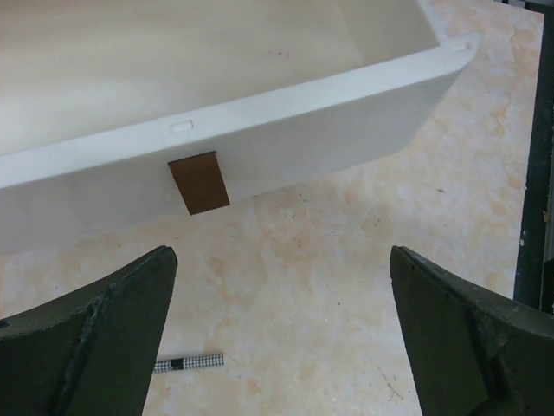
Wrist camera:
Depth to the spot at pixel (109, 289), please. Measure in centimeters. 10cm.
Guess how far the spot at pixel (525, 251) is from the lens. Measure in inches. 15in.
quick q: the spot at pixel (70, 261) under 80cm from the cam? Yes.
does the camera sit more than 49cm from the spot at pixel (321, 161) No.
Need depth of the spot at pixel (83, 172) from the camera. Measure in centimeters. 14cm.
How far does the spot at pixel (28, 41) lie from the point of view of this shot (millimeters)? 234mm.
